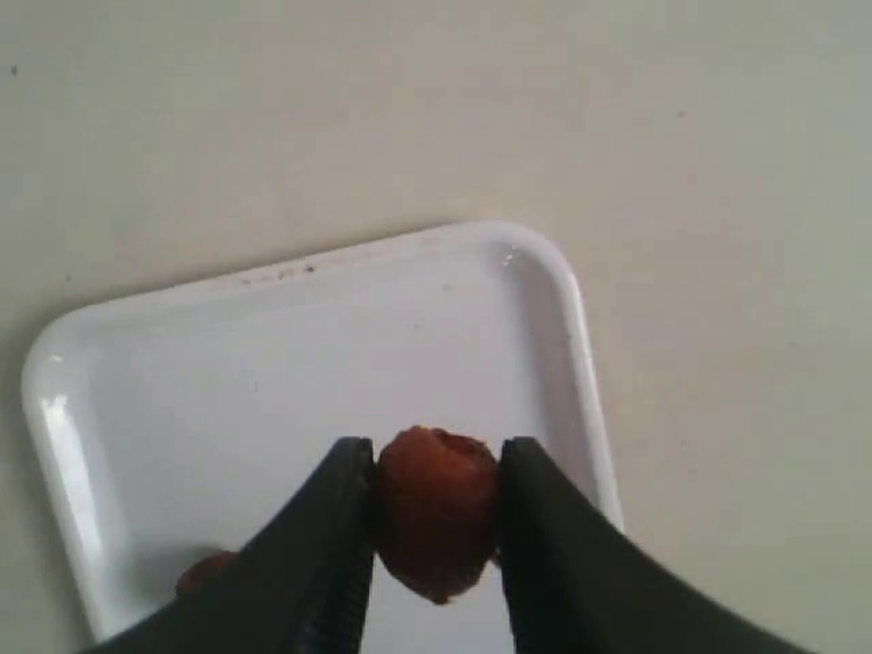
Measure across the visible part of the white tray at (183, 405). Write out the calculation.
Physical span ≈ 19.4 cm
Edges: (46, 481), (590, 363)
Apparent span = √((590 - 46)² + (481 - 363)²) = 557 px
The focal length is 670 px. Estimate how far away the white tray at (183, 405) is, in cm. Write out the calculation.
Distance = focal length · physical span / apparent span = 670 · 19.4 / 557 = 23.3 cm
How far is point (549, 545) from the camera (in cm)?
8.2
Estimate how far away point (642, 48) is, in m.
0.214
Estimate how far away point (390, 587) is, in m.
0.246
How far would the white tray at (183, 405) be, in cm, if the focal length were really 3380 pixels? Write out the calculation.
Distance = focal length · physical span / apparent span = 3380 · 19.4 / 557 = 117.7 cm
